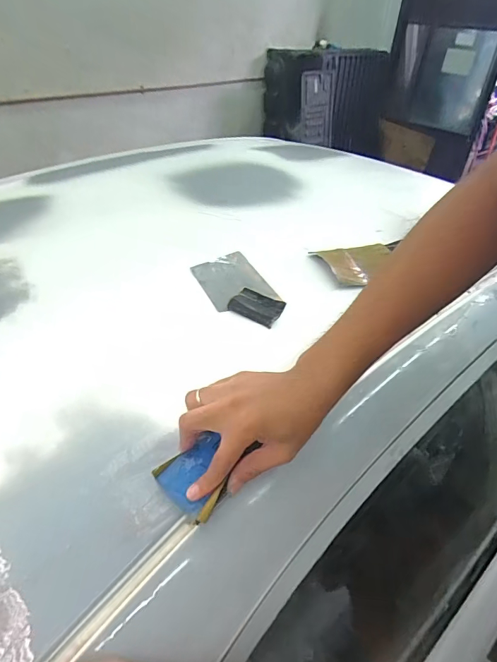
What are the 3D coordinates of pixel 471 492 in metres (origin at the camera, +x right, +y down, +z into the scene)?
(0.406, 0.293, 0.725)

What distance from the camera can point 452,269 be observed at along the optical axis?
35.0cm

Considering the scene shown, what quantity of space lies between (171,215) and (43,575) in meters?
0.67

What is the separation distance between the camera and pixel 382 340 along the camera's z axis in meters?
0.37

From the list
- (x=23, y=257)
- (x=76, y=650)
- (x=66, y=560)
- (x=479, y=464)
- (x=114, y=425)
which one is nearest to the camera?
(x=76, y=650)

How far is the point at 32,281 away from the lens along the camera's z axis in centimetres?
60.2

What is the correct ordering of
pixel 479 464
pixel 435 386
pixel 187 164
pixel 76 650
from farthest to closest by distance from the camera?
pixel 187 164
pixel 479 464
pixel 435 386
pixel 76 650

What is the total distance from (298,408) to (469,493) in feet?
1.83

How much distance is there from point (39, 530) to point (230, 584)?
0.607 ft

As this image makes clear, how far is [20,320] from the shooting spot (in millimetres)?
555

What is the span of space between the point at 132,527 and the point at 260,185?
0.83 meters

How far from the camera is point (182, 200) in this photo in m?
0.87

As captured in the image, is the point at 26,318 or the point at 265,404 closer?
the point at 265,404

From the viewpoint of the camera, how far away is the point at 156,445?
41.7cm

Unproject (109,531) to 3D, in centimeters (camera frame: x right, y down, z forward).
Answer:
(-13.1, 18.9, 37.6)

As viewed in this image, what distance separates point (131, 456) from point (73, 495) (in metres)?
0.06

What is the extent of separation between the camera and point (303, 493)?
0.43 m

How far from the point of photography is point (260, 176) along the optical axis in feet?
3.27

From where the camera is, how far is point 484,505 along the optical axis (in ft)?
2.40

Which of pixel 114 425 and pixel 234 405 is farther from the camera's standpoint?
pixel 114 425

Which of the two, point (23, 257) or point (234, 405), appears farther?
point (23, 257)

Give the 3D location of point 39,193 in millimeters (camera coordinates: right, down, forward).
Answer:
(-434, -284, 827)

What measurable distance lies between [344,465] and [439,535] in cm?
42.7
